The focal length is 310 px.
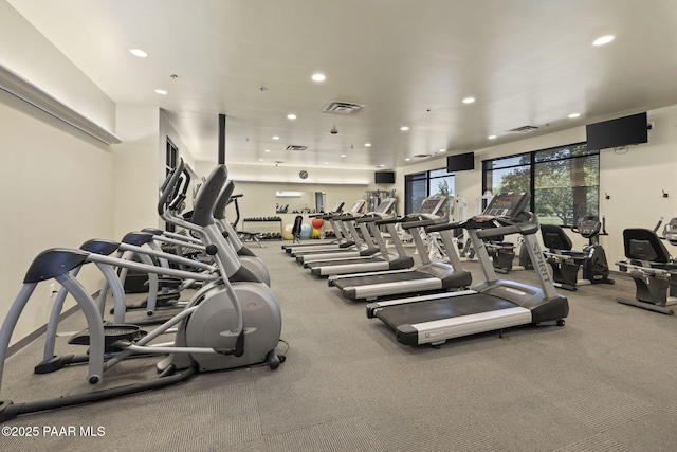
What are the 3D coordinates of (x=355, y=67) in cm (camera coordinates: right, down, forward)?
(21, -195, 381)

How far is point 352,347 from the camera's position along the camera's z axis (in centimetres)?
273

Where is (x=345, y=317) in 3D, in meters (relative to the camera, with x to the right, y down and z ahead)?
(0.08, 1.04, 3.53)

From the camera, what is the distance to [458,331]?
2748 millimetres

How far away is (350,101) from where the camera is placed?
5055 millimetres

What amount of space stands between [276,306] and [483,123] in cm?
581

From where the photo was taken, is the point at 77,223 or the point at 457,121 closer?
the point at 77,223

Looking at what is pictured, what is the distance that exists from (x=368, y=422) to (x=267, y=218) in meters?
11.1

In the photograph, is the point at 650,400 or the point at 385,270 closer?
the point at 650,400

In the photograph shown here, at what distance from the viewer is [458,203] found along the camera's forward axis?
753 cm

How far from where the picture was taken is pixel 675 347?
8.79 feet

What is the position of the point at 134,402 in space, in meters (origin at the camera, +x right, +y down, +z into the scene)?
(-1.26, 1.09, 1.91)

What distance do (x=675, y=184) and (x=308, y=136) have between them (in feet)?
22.2

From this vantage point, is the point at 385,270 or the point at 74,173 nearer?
the point at 74,173

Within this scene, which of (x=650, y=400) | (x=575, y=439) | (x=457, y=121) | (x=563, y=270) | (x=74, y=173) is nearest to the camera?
(x=575, y=439)

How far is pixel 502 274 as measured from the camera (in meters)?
5.78

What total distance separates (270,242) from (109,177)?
695 cm

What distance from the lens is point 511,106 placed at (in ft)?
17.2

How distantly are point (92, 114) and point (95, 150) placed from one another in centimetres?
47

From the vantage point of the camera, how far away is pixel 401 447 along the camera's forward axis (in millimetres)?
1560

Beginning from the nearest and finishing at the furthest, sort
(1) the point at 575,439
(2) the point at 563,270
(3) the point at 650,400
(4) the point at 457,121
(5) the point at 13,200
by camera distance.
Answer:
(1) the point at 575,439 < (3) the point at 650,400 < (5) the point at 13,200 < (2) the point at 563,270 < (4) the point at 457,121

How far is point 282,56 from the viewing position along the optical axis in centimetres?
353

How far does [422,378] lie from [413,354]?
40 centimetres
